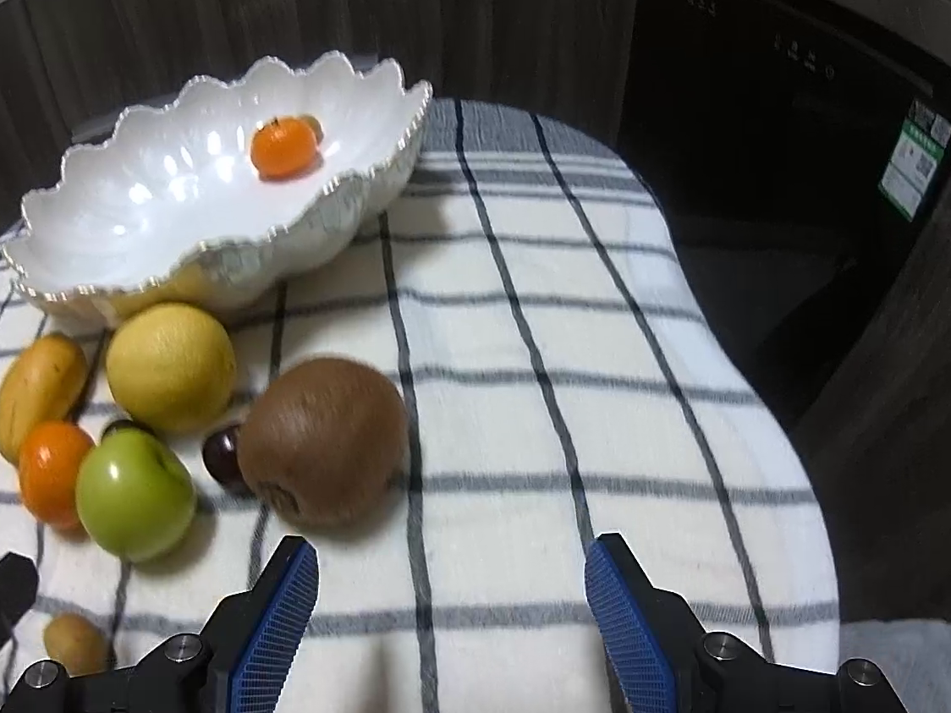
Input: After a pan to centre the kiwi that goes twice as far as needed, on which side of centre does the kiwi end up, left or right?
Output: right
Input: Which is safer from a crop that removes the bottom part of the photo, the smaller brownish fruit located at (x=312, y=127) or the kiwi?
Output: the smaller brownish fruit
Input: Dragging both straight at the camera, does the kiwi reach it after the smaller brownish fruit located at (x=312, y=127)?
Output: no
Input: A time-of-flight sensor at the camera times light round trips. Which gives the shorter round trip: the smaller brownish fruit located at (x=312, y=127) or the kiwi?
Output: the kiwi
Input: The kiwi lands on which side, right or left, if the image is flipped top-to-bottom?
Output: left
Input: To crop the kiwi out of the photo while keeping the smaller brownish fruit located at (x=312, y=127), which edge should you trim from: bottom or top?
Output: bottom
